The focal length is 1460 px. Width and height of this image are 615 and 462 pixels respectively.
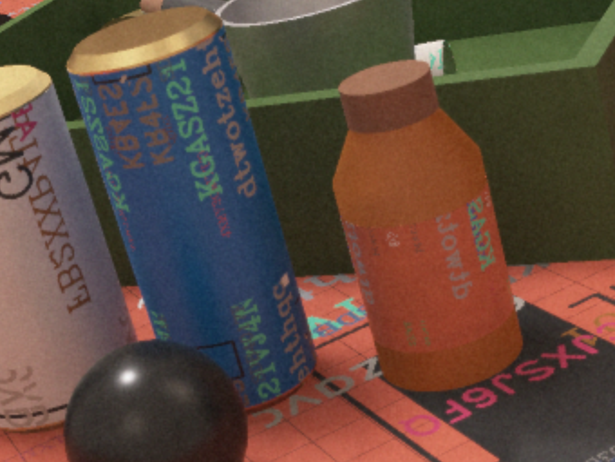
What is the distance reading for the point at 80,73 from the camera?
0.46 m

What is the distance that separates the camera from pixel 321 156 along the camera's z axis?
0.57 m

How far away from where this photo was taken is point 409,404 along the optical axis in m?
0.48

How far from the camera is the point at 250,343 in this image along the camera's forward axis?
0.49 m

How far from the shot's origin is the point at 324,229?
0.58 metres

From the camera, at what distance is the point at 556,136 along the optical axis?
0.53 metres

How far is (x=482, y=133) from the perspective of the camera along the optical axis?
540 mm

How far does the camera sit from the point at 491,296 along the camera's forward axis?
1.572 ft

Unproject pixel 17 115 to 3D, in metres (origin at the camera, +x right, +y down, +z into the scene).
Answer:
(-0.098, -0.039, 0.491)

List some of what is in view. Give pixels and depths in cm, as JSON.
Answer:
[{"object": "can", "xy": [194, 196], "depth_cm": 46.9}]
